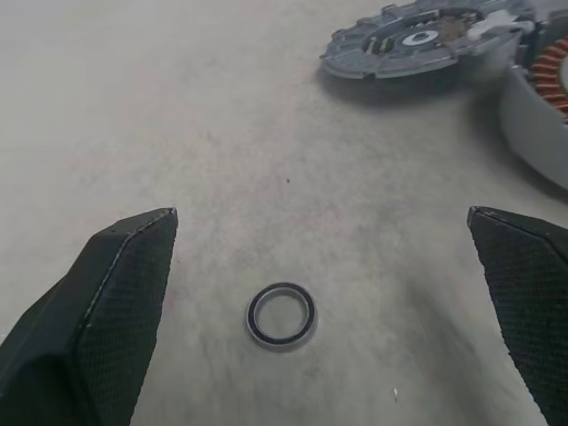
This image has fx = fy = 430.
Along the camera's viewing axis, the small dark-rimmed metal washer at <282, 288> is 124 millimeters out.
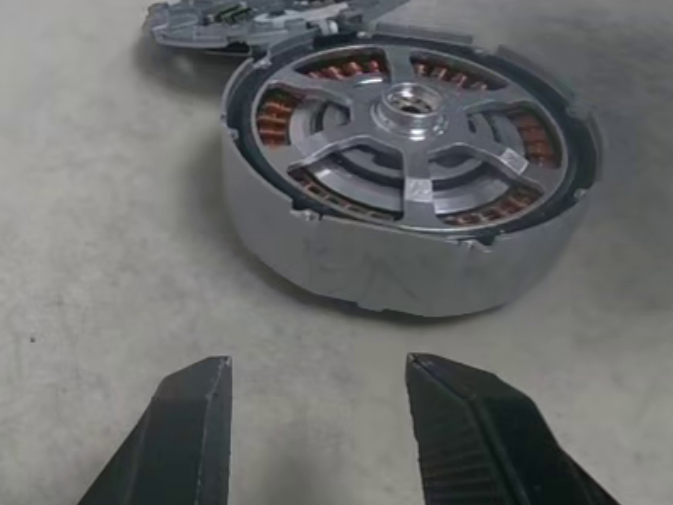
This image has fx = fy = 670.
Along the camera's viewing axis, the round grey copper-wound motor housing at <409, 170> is 150 millimeters out.
